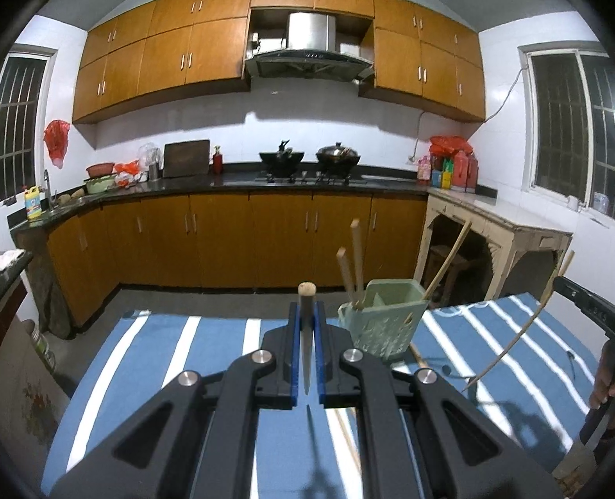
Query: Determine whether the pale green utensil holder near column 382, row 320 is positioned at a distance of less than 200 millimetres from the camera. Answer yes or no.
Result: no
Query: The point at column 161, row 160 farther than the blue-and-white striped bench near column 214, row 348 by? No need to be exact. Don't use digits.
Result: one thousand two hundred sixty-eight millimetres
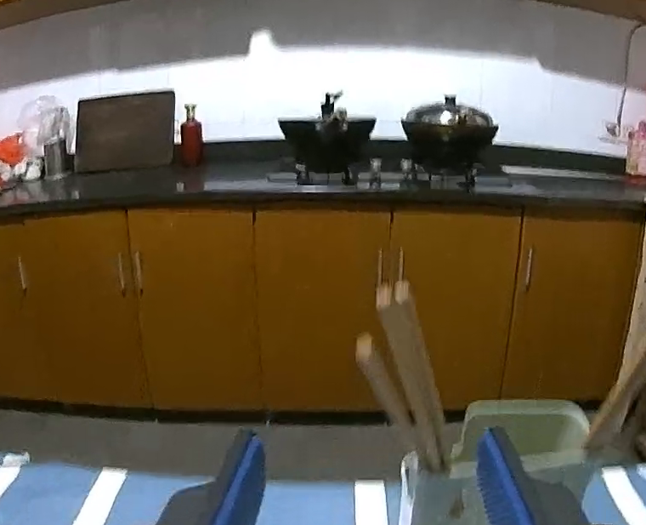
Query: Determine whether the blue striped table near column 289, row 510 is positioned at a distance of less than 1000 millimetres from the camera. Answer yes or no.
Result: yes
